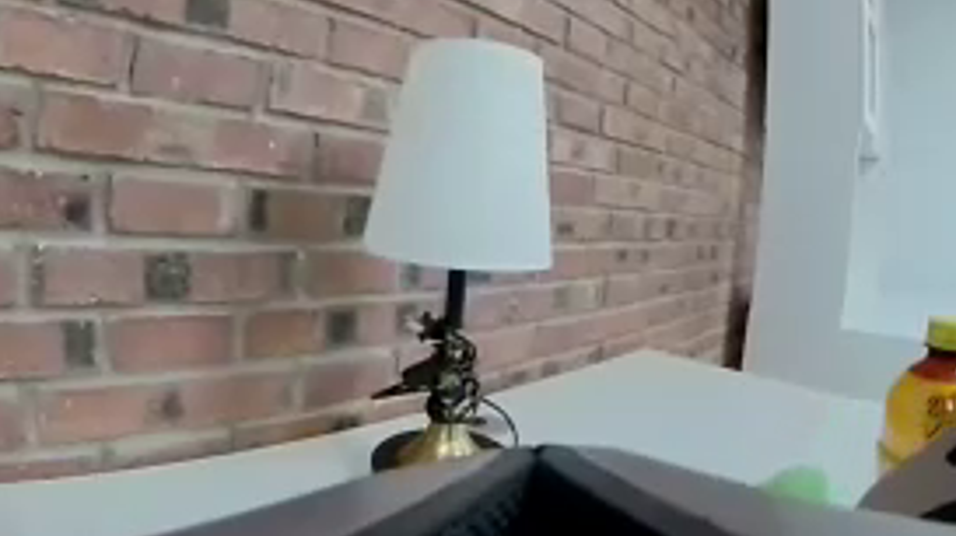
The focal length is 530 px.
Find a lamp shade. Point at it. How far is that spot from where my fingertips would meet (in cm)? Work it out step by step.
Where the fingertips would meet: pixel (578, 439), depth: about 11.0 cm
Lamp shade: pixel (460, 201), depth: about 38.2 cm
Forward = object depth - fingertip depth = 38.2 - 11.0 = 27.2 cm
Right of the fingertips: about -6.7 cm
Down from the fingertips: about -5.0 cm
Distance = sqrt(forward^2 + right^2 + down^2) = sqrt(27.2^2 + (-6.7)^2 + (-5.0)^2) = 28.5 cm
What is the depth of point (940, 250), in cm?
208.3
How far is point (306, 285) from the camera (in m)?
0.499
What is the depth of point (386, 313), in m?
0.575
